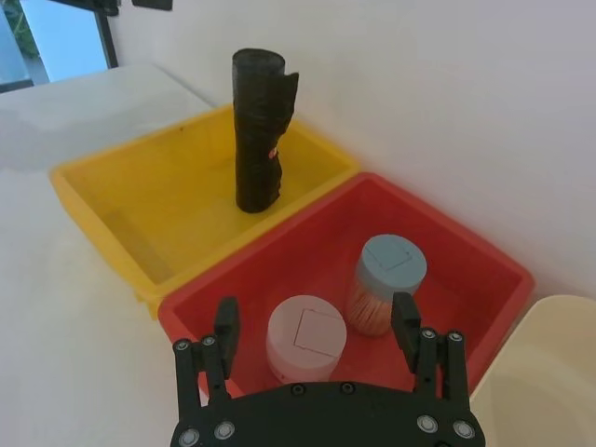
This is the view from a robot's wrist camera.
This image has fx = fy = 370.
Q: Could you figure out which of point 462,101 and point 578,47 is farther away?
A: That's point 462,101.
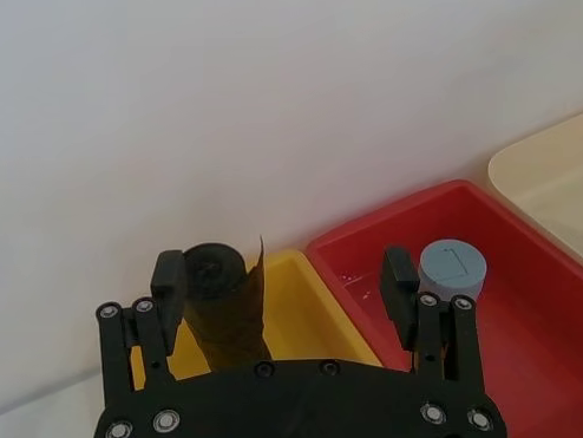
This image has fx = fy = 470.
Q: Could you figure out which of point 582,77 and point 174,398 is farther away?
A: That's point 582,77.
